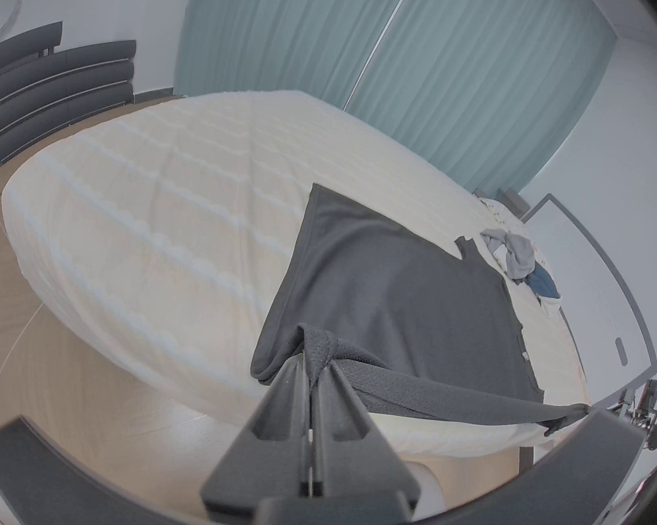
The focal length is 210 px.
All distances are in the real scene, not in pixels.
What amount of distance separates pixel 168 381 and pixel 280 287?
0.149 meters

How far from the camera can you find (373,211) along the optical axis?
381mm

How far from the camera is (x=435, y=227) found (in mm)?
508

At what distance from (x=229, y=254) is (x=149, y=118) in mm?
395

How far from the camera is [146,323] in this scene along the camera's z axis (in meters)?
0.131

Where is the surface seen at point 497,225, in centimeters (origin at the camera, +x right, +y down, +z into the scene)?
(106.0, -22.1, 109.9)

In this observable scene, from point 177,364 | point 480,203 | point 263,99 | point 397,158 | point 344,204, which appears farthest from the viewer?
point 480,203

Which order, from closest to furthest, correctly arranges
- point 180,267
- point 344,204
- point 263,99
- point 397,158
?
1. point 180,267
2. point 344,204
3. point 263,99
4. point 397,158

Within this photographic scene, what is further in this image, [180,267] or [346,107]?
[346,107]

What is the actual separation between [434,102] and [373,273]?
1.639 metres

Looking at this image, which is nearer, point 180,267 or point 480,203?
point 180,267

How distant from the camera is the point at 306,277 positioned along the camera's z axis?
22.8 centimetres

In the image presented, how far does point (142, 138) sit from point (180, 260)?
0.279 meters

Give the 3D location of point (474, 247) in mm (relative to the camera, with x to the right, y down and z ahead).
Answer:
(437, -42, 554)

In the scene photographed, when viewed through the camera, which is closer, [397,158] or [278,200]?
[278,200]

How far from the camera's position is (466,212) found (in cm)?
84.5

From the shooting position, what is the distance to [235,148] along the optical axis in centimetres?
32.9

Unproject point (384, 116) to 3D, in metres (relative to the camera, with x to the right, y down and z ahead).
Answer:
(0.434, -1.069, 1.315)

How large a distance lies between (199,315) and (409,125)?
1.744m

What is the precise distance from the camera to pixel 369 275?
10.72 inches

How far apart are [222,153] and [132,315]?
0.969 ft

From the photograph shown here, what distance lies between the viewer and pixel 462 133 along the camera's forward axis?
1.297 m

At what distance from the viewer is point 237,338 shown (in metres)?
0.163
